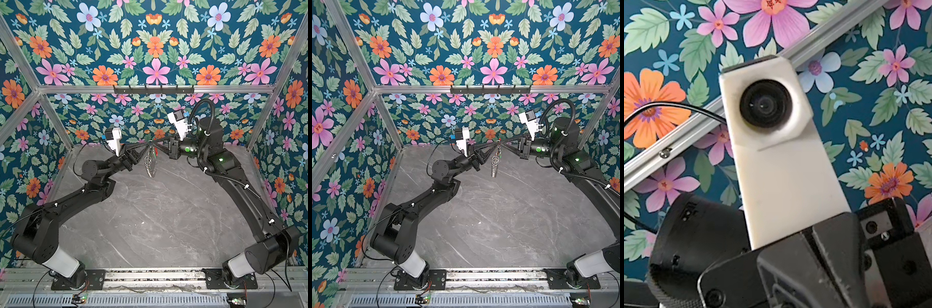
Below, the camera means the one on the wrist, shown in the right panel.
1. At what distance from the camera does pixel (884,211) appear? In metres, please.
0.208
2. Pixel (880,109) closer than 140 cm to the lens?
yep
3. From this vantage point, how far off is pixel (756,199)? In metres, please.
0.196
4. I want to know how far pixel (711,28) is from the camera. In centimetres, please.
68.0
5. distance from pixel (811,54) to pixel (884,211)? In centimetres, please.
50.0
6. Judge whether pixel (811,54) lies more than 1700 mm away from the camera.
nope
